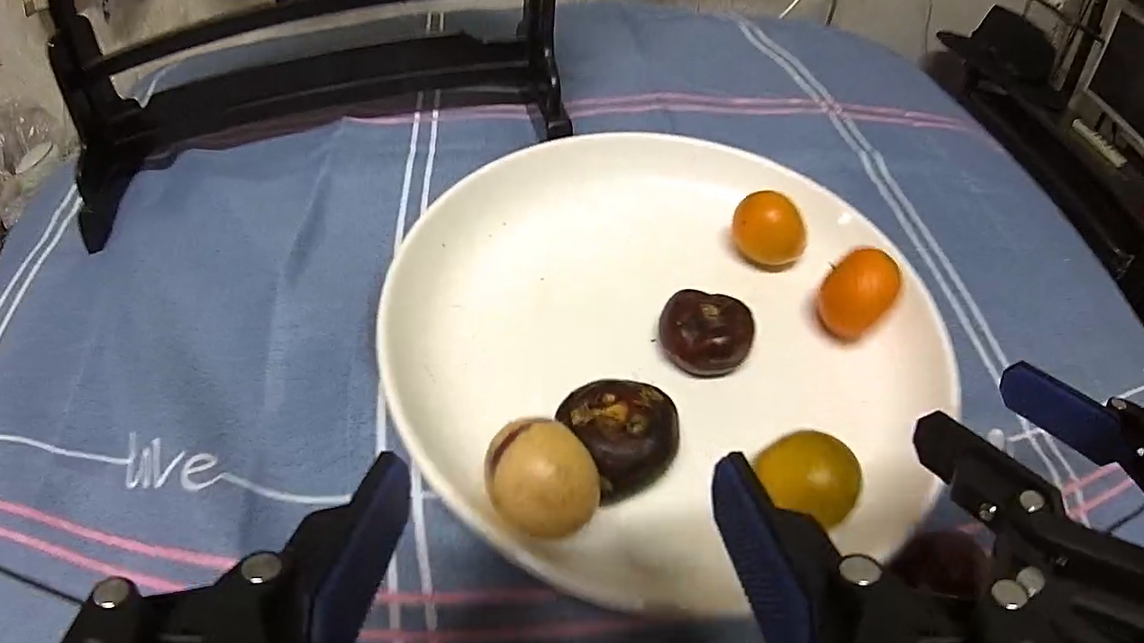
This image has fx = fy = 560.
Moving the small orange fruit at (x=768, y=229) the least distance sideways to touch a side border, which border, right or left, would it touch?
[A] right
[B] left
[A] right
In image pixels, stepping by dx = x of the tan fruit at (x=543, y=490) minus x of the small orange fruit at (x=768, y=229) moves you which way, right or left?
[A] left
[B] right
[A] left
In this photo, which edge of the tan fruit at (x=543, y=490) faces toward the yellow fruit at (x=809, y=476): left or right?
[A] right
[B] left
[A] right
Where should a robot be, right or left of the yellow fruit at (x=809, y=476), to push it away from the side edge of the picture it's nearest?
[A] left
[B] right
[B] right
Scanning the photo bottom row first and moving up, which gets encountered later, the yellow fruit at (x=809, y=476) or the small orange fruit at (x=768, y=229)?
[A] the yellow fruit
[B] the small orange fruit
[B] the small orange fruit
